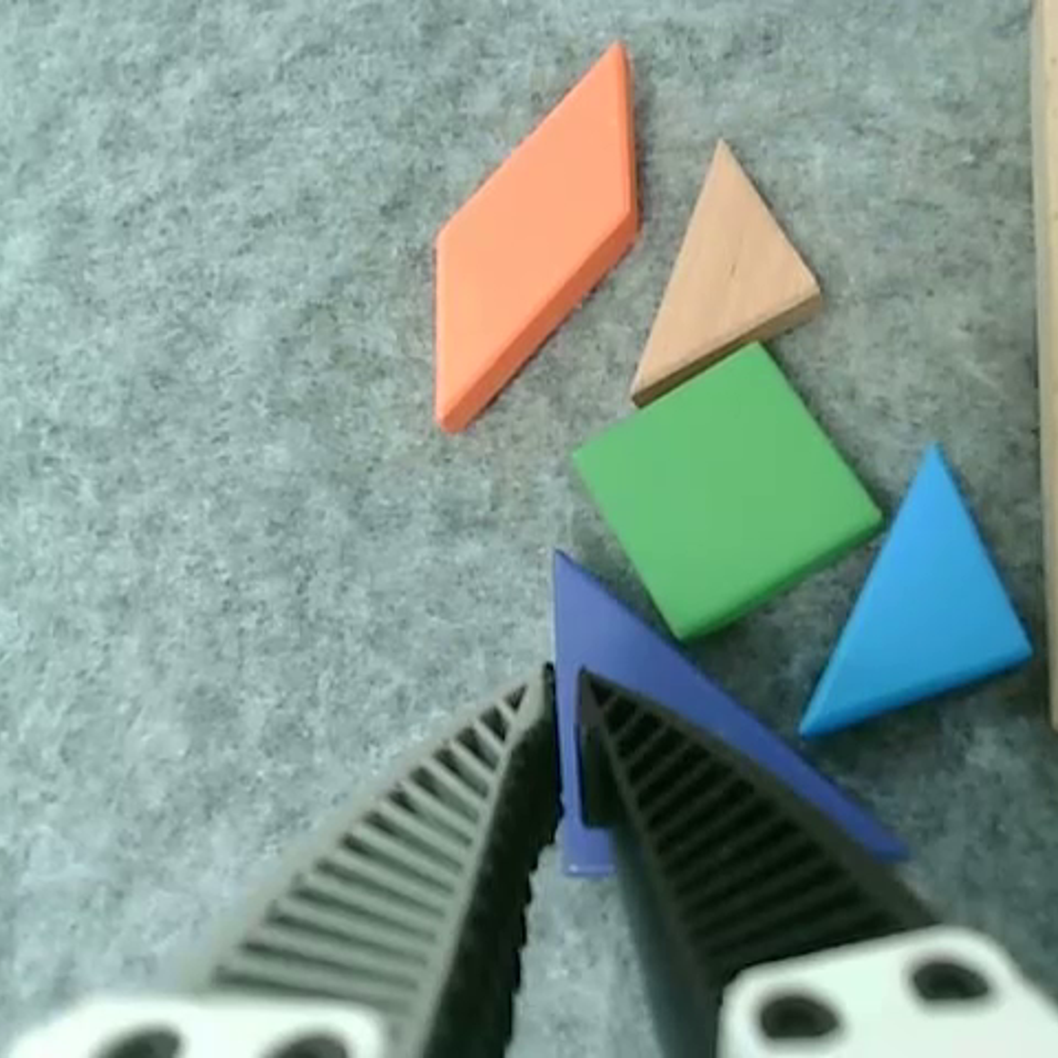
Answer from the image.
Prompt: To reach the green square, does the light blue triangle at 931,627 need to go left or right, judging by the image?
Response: left

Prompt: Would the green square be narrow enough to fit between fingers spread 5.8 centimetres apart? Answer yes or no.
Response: yes

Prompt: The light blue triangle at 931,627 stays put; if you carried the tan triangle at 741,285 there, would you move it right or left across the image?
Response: right

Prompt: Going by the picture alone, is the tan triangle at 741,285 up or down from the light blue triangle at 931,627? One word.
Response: up

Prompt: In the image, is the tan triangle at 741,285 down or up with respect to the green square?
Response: up

